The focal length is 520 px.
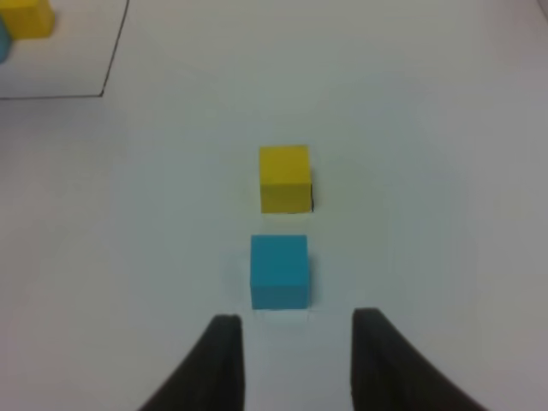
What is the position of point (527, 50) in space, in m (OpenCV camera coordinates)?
(0.274, -0.169, 0.574)

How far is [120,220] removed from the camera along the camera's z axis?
43.7cm

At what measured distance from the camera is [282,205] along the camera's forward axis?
43.2cm

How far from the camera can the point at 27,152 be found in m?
0.481

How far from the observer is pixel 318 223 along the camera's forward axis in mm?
436

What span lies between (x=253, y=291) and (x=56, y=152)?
245mm

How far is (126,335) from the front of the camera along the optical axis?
377 mm

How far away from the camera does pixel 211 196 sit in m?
0.453

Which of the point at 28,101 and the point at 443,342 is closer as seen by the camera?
the point at 443,342

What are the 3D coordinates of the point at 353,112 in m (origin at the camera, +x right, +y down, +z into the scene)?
(0.076, -0.092, 0.515)

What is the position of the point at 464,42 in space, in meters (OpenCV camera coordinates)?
(0.208, -0.181, 0.581)

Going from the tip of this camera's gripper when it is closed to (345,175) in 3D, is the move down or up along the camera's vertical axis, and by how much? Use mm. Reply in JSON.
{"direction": "up", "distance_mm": 57}

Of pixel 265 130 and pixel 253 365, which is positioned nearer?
pixel 253 365

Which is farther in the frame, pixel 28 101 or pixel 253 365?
pixel 28 101

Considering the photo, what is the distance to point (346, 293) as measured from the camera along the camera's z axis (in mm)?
398

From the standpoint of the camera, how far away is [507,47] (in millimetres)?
576

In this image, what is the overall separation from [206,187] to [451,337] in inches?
9.14

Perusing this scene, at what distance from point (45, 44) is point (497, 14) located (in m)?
0.513

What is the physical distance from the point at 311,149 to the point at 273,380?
0.217 meters

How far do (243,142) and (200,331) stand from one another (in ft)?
0.621

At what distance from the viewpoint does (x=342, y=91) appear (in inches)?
21.02

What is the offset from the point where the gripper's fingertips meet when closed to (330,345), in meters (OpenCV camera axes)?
(0.036, 0.070, 0.253)

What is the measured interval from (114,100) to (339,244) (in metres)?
0.271

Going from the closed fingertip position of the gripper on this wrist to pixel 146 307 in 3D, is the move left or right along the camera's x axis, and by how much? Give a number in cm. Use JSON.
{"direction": "left", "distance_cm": 9.9}

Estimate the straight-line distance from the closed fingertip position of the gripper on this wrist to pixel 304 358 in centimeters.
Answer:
26.0
